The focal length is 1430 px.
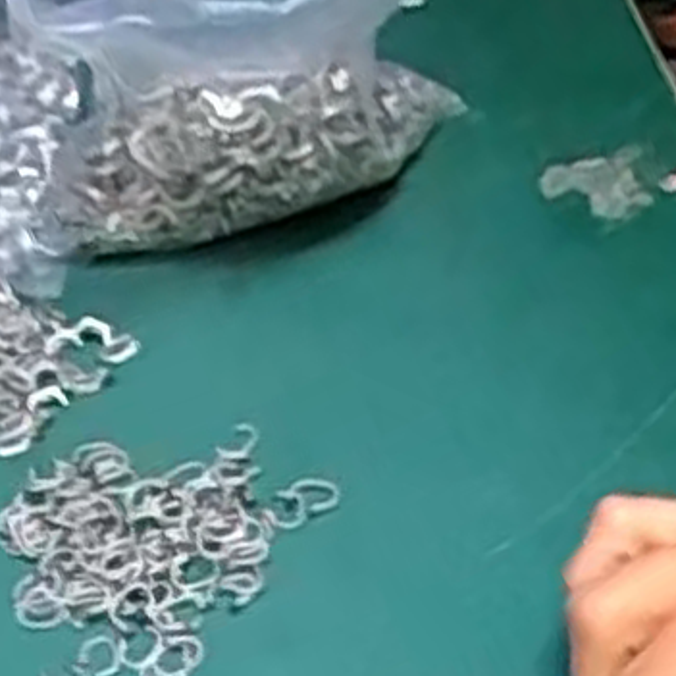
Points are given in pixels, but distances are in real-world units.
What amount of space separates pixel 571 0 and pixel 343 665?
285mm

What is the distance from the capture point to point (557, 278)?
0.409 metres

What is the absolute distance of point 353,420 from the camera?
1.236ft

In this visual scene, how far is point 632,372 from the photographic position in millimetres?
375

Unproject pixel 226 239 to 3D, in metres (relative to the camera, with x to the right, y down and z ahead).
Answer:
(-0.033, -0.029, 0.437)

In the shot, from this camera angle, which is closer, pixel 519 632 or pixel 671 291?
pixel 519 632

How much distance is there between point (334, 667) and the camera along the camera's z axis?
0.323 meters

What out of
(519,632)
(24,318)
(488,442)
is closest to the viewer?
(519,632)

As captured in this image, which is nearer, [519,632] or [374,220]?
[519,632]

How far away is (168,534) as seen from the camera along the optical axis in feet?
1.154

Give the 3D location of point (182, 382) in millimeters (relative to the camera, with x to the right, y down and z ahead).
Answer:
(-42, 12, 395)

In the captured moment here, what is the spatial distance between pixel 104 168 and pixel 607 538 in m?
0.215

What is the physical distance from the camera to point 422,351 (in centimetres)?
39.2

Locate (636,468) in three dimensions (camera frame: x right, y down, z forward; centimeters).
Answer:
(7.5, 3.3, 35.3)

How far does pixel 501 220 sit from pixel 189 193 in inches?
3.64

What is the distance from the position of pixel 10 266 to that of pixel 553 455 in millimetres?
183

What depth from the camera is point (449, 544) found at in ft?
1.118

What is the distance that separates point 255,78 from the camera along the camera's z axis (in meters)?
0.411

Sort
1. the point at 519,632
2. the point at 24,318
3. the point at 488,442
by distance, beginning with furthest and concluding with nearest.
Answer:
the point at 24,318 → the point at 488,442 → the point at 519,632

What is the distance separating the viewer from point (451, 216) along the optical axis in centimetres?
43.7

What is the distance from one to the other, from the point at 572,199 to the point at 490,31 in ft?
0.306

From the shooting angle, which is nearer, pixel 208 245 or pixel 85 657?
pixel 85 657

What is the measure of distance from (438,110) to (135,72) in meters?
0.117
